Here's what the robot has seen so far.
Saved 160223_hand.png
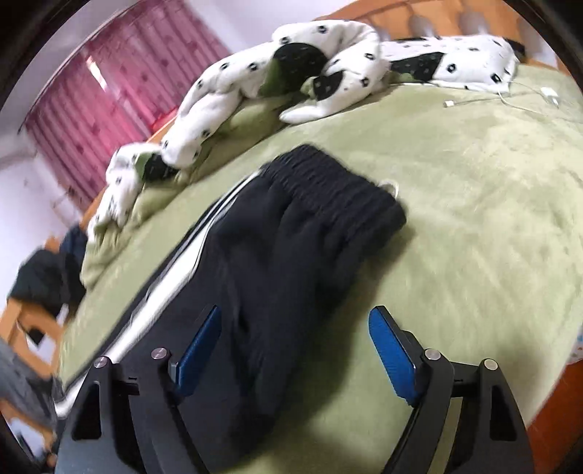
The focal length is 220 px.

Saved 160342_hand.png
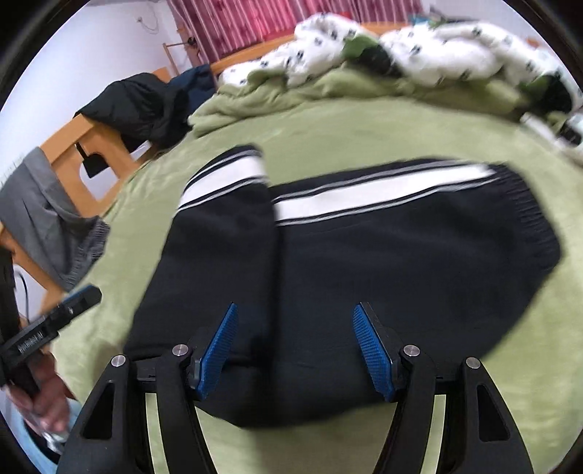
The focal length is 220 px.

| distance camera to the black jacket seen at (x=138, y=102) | 572 millimetres |
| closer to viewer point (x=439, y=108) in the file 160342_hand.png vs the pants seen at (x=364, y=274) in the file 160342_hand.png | the pants seen at (x=364, y=274) in the file 160342_hand.png |
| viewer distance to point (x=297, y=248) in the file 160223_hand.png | 143 millimetres |
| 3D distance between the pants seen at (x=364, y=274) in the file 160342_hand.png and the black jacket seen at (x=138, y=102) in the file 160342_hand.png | 973 millimetres |
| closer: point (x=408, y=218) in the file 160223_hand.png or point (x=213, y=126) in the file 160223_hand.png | point (x=408, y=218) in the file 160223_hand.png |
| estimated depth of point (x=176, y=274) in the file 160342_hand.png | 218 millimetres |
